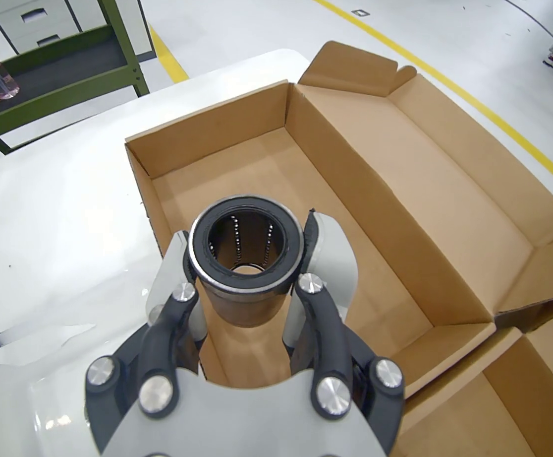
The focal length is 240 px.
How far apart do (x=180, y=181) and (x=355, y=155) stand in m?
0.209

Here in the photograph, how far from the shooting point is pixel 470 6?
193.1cm

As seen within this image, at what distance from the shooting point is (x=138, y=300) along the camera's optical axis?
0.777 feet

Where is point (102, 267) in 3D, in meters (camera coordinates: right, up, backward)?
(-0.199, -0.044, -0.250)

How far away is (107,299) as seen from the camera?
235 mm

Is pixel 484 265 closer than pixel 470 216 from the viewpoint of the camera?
Yes

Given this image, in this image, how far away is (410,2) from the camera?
6.127 ft

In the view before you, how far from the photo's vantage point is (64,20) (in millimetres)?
1022

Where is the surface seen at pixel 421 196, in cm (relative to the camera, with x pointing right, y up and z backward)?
(14.0, 3.1, -23.6)

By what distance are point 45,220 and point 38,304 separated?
11.1 cm

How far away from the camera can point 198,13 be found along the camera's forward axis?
5.442ft

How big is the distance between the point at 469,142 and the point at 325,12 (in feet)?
6.632

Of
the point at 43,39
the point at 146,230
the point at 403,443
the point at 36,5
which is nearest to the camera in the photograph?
the point at 403,443

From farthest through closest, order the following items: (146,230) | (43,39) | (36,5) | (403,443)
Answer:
1. (43,39)
2. (36,5)
3. (146,230)
4. (403,443)

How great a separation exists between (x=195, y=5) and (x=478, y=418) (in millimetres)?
2585

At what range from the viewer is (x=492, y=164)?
0.324 m

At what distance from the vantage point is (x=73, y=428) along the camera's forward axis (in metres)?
0.184

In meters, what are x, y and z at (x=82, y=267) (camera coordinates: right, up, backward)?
(-0.223, -0.045, -0.248)

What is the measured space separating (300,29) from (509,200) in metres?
1.839

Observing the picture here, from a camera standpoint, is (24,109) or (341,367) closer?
(341,367)

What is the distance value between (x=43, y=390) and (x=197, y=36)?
6.522ft

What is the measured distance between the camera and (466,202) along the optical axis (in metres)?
0.279

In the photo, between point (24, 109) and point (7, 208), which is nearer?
point (7, 208)
